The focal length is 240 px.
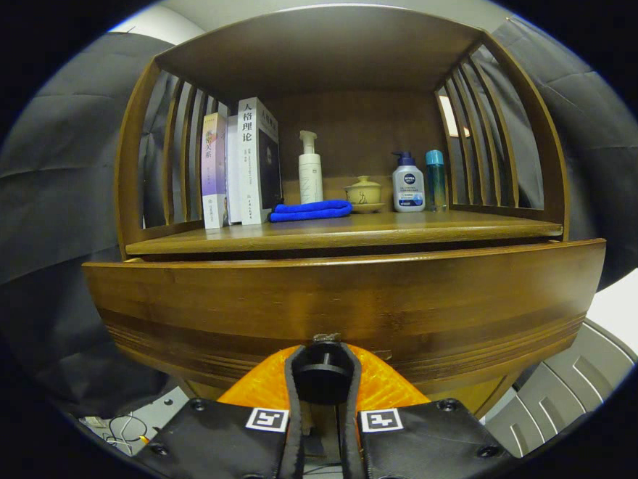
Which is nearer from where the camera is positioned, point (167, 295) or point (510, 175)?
point (167, 295)

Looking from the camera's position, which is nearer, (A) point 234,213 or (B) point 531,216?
(B) point 531,216

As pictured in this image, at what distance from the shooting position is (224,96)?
1.473 feet

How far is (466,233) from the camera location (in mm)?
176

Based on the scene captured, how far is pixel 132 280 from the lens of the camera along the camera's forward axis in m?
0.166

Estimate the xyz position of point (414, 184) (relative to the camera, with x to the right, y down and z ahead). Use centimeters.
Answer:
(18.3, -12.4, 42.4)

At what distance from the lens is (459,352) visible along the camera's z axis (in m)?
0.142

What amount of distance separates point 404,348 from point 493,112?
396 millimetres

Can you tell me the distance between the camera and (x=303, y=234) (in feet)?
0.672

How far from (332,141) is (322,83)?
0.176 meters

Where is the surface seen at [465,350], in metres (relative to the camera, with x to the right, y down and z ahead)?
(0.114, 0.098, 0.141)

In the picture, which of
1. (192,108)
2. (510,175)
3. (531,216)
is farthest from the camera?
(192,108)

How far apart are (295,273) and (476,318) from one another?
13.7cm

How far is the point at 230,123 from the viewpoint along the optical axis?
0.372 m

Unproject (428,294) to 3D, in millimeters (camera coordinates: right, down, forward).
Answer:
(71, 40, 139)

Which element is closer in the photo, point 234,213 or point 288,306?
point 288,306

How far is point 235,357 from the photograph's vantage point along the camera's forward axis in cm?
16.0

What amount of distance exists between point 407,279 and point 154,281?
19.5 centimetres

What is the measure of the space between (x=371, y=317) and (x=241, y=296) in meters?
0.089

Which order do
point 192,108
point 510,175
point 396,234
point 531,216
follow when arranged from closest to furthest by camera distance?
point 396,234
point 531,216
point 510,175
point 192,108

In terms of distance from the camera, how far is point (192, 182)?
401 mm

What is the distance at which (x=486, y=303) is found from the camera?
134 mm

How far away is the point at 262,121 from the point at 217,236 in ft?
0.950
